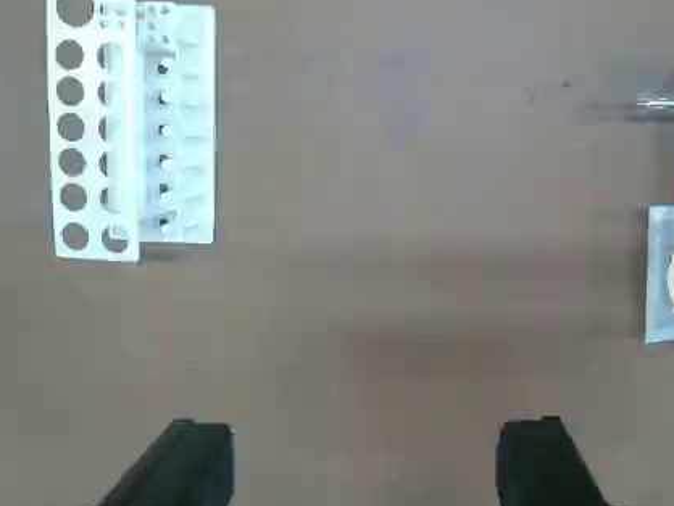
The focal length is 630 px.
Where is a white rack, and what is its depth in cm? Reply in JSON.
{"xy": [131, 66], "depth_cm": 48.4}
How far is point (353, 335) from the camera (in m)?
0.61
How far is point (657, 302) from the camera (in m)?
0.56
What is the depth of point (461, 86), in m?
0.57
